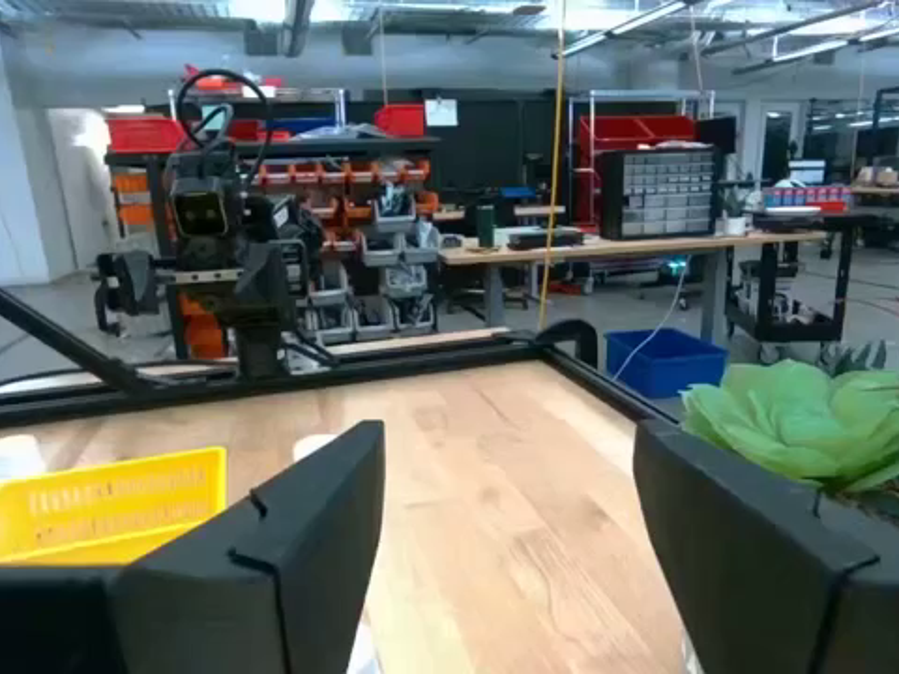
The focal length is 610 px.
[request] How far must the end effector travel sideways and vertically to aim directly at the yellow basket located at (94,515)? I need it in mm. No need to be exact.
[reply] 268 mm to the left, 217 mm down
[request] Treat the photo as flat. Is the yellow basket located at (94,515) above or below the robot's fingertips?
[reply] below
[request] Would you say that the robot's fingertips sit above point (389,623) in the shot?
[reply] yes
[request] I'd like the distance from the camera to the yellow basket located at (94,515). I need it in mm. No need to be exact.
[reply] 437 mm
